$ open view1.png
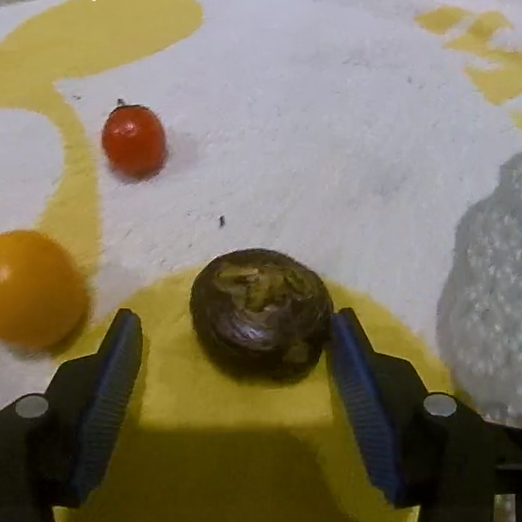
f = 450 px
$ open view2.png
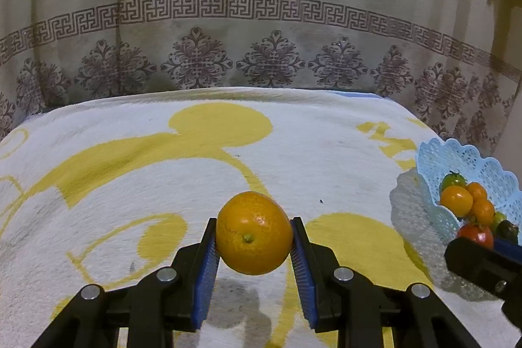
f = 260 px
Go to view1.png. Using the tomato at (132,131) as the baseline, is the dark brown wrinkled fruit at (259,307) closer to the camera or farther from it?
Closer.
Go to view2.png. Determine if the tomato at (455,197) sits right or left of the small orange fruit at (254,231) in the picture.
Right.
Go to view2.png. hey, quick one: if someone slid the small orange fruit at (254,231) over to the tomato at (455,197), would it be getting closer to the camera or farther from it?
Farther.
